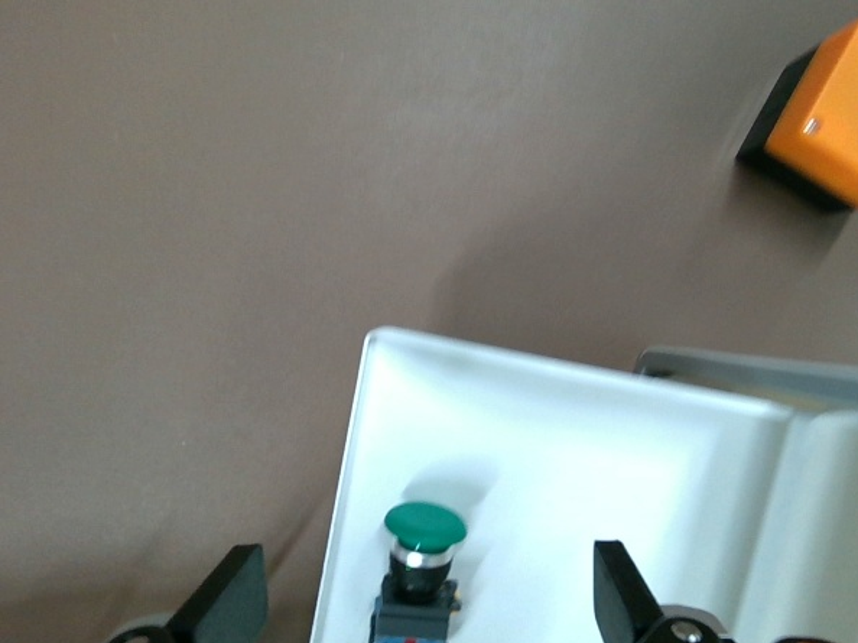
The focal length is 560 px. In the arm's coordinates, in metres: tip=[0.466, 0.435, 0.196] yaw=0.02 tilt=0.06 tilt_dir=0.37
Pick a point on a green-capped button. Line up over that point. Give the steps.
Green-capped button: at (421, 580)
Where the gripper would land: (428, 444)
Gap right in the picture ≈ -0.004 m
Gap up in the picture ≈ -0.050 m
Picture right, in the arm's axes = (cos(yaw), sin(yaw)) = (cos(0.02), sin(0.02)) = (1.000, 0.020)
Picture up, in the arm's axes = (-sin(yaw), cos(yaw)) = (-0.020, 1.000)
Move = gap right * picture right + gap up * picture up = -0.004 * (1.000, 0.020) + (-0.050) * (-0.020, 1.000) = (-0.003, -0.050) m
Target = tip + move = (0.466, 0.435) + (-0.003, -0.050) = (0.463, 0.385) m
Distance to move = sqrt((-0.003)^2 + (-0.050)^2) = 0.050 m
Lined up before moving (within 0.02 m)? 0.050 >= 0.02, so no
